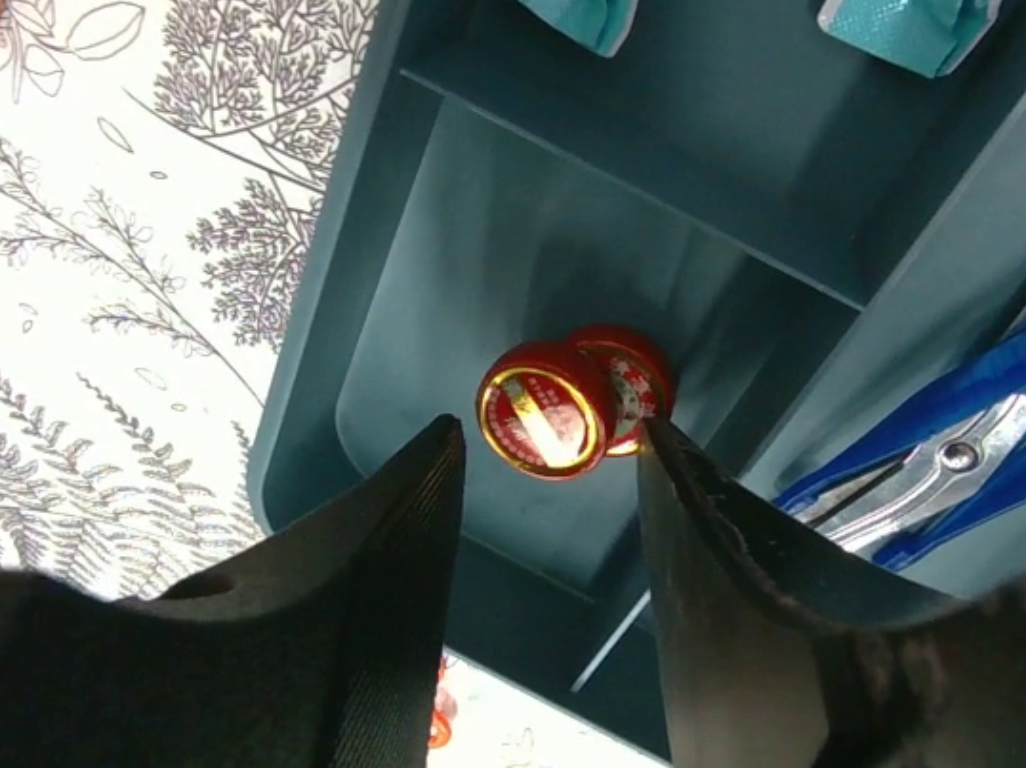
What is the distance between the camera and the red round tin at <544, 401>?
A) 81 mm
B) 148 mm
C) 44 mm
B
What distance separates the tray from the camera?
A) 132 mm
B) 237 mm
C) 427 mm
A
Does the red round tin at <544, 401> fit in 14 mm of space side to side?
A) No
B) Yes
A
